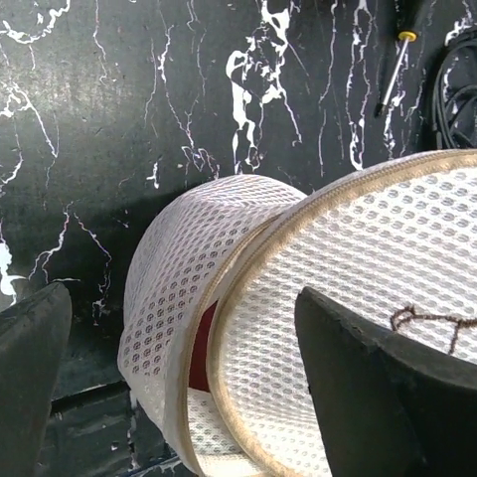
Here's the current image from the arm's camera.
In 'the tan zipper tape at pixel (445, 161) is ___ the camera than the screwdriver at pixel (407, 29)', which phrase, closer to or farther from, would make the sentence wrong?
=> Farther from
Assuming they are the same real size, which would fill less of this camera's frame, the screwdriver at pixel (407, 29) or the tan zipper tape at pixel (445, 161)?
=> The screwdriver
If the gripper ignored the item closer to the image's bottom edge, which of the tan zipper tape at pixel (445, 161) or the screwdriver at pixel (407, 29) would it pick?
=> The screwdriver
